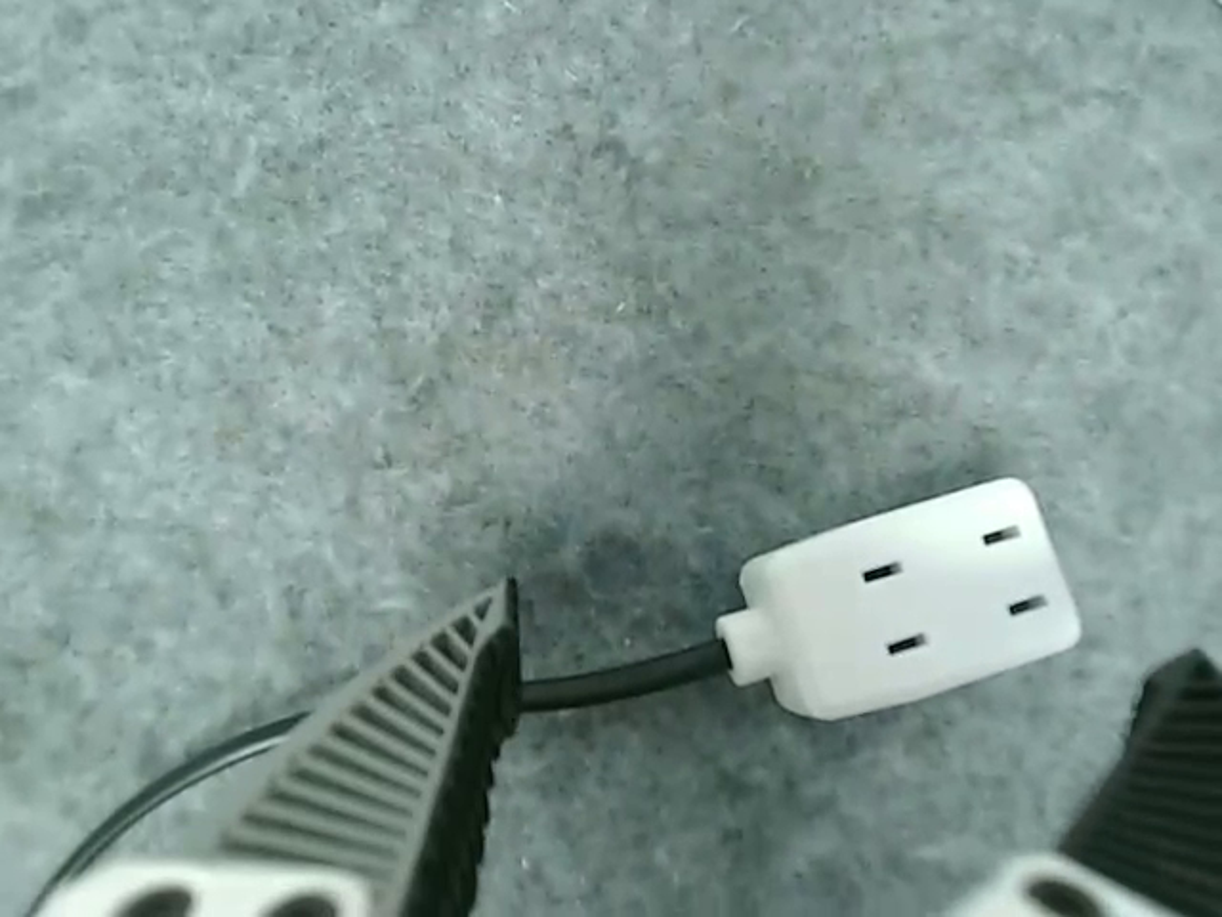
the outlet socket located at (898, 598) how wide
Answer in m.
0.030 m
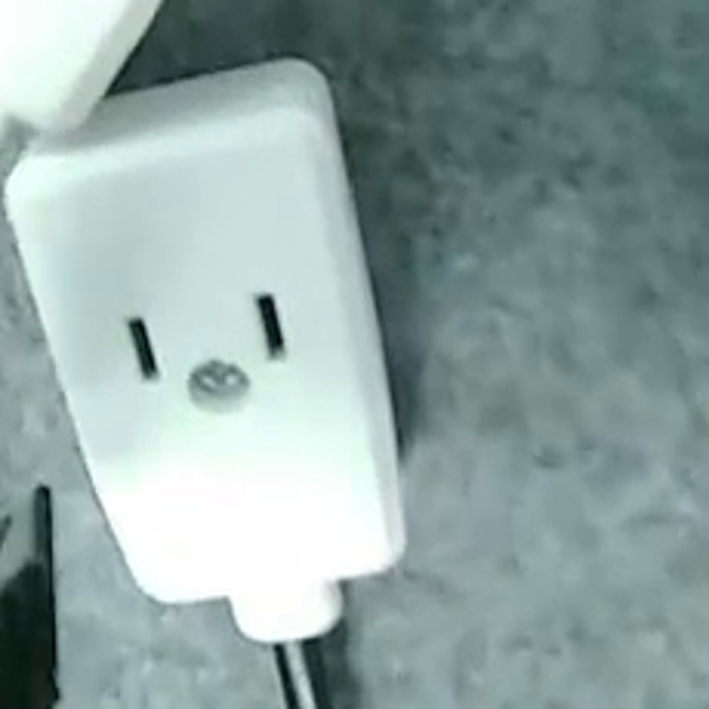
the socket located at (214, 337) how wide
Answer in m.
0.030 m
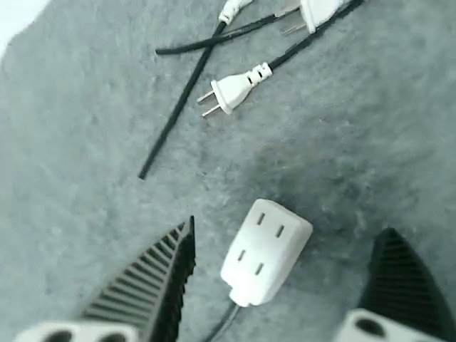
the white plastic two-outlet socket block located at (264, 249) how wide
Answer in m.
0.034 m
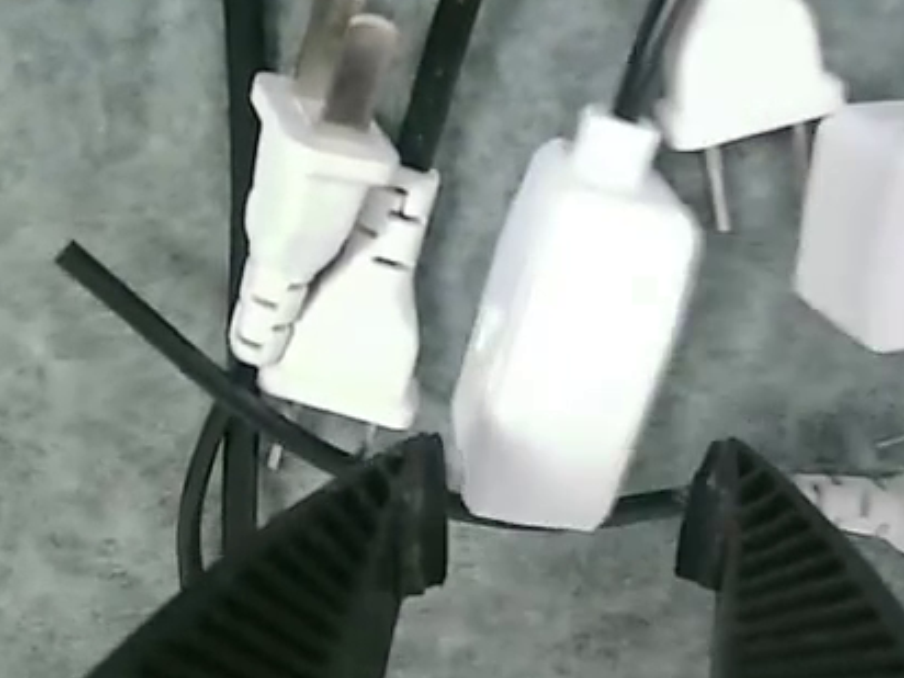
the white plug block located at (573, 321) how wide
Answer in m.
0.028 m
